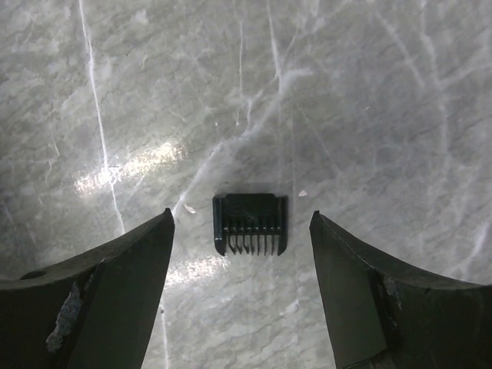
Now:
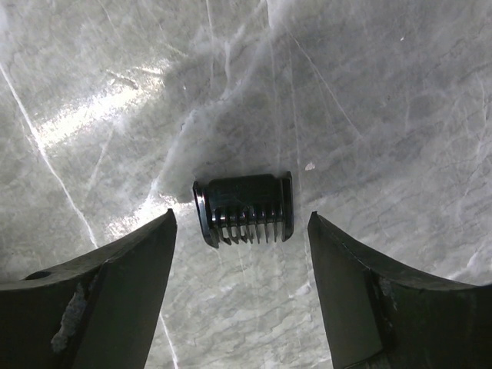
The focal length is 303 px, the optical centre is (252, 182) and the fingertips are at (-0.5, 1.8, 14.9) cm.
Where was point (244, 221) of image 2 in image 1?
[248, 232]
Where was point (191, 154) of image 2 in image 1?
[214, 175]
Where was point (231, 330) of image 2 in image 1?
[225, 346]
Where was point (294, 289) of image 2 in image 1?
[285, 306]
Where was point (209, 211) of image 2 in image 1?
[222, 219]
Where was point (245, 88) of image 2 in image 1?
[259, 131]
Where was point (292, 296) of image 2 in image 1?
[282, 313]
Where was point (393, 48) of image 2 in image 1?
[361, 113]
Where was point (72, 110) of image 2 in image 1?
[135, 134]
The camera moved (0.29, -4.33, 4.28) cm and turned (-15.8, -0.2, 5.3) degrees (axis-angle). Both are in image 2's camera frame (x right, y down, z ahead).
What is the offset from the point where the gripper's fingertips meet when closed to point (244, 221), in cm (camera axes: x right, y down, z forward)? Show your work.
Same point in image 1: (248, 232)
Lens distortion: small
With the camera's turn undone = (248, 232) rotated by (15.8, 0.2, -5.3) degrees = (250, 148)
Parallax in y = 148 - 221 = -73 px
Pixels from centre = 148 - 182 = -34 px
Depth = (focal length · move down - pixels from centre · move ahead) / parallax = (303 · (-4.33) - (-34) · 4.28) / (-73) = (-1311.99 - (-145.52)) / (-73) = -1166.47 / (-73) = 16.0 cm
Right of the camera = (x - centre x) · depth / focal length = (244 - 252) · 16.0 / 303 = -0.4 cm
Down from the camera = (y - centre y) · depth / focal length = (221 - 182) · 16.0 / 303 = 2.1 cm
From the fingertips = (right, down, depth) - fingertips = (-0.4, 2.1, 16.0) - (-0.5, 1.8, 14.9) = (0.1, 0.3, 1.1) cm
Between the fingers? yes
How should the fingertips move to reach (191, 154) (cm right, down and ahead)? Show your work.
Same point in image 1: (214, 175)
Lens distortion: small
With the camera's turn undone = (214, 175) rotated by (15.8, 0.2, -5.3) degrees = (209, 93)
Parallax in y = 93 - 154 = -61 px
Pixels from centre = 93 - 182 = -89 px
Depth = (focal length · move down - pixels from centre · move ahead) / parallax = (303 · (-4.33) - (-89) · 4.28) / (-61) = (-1311.99 - (-380.92)) / (-61) = -931.07 / (-61) = 15.3 cm
Right of the camera = (x - centre x) · depth / focal length = (191 - 252) · 15.3 / 303 = -3.1 cm
Down from the camera = (y - centre y) · depth / focal length = (154 - 182) · 15.3 / 303 = -1.4 cm
From the fingertips = (right, down, depth) - fingertips = (-3.1, -1.4, 15.3) - (-0.5, 1.8, 14.9) = (-2.6, -3.2, 0.4) cm
Between the fingers? no
